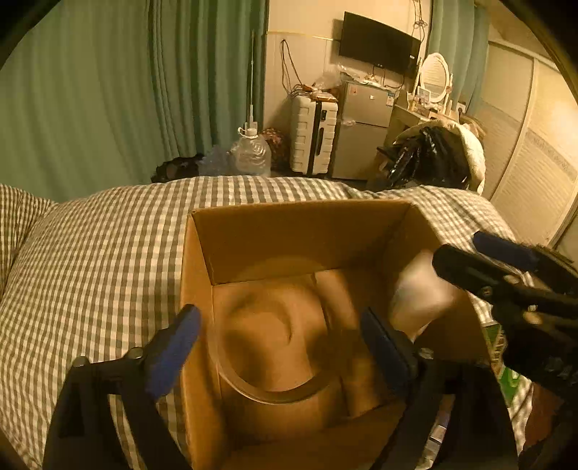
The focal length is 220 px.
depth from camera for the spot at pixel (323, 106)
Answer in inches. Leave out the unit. 48.3
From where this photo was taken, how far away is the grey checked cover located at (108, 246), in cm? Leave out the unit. 27.3
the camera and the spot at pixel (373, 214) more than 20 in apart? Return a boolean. false
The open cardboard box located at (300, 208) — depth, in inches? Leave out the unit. 7.1
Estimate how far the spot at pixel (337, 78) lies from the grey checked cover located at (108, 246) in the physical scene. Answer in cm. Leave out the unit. 179.2
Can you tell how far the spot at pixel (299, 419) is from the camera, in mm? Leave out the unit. 162
